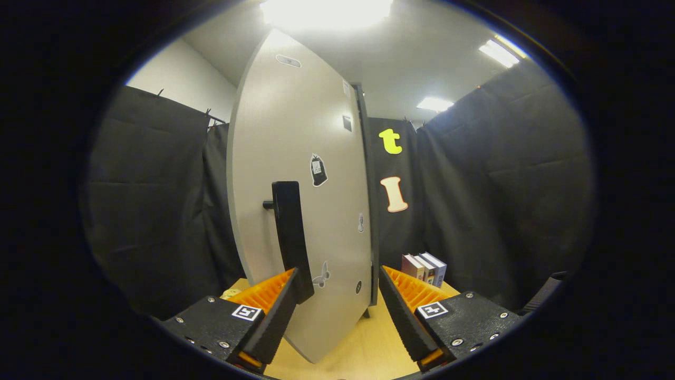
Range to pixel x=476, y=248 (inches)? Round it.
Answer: 30
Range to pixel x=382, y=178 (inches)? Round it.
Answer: 51
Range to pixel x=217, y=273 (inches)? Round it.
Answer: 32
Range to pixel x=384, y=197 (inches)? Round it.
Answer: 50
